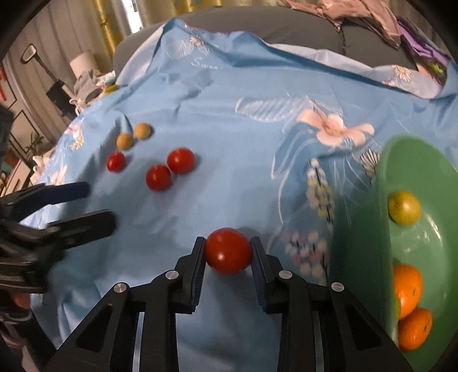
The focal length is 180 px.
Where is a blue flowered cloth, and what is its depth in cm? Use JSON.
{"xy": [286, 134], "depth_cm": 17.9}
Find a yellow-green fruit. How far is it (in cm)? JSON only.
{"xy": [124, 141], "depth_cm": 22.0}
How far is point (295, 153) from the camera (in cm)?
15.6
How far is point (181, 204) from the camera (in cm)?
16.8
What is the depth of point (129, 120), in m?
0.242
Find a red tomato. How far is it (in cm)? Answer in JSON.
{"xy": [228, 249], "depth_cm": 10.1}
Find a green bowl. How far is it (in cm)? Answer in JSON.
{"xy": [372, 238], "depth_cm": 6.0}
